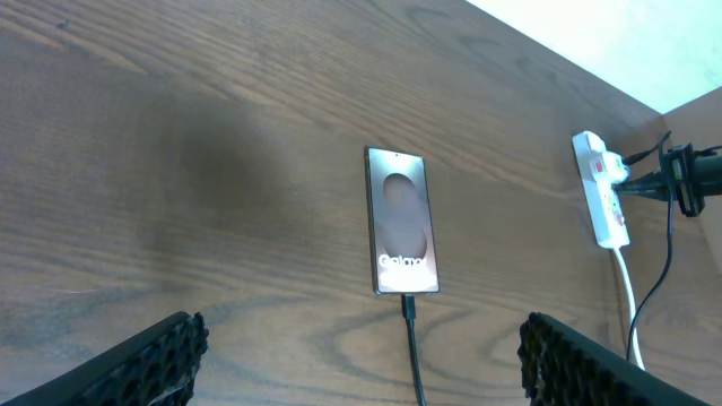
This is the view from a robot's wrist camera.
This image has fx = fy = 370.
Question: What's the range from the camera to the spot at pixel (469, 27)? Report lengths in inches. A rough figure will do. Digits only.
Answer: 24

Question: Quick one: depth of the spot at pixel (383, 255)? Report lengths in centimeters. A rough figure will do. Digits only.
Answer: 37

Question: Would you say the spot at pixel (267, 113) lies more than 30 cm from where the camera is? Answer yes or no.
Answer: Yes.

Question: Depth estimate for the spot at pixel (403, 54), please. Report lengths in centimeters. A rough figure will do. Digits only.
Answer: 50

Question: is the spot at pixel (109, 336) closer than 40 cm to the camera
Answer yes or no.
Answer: Yes.

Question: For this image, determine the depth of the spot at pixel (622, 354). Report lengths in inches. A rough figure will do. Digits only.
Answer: 20

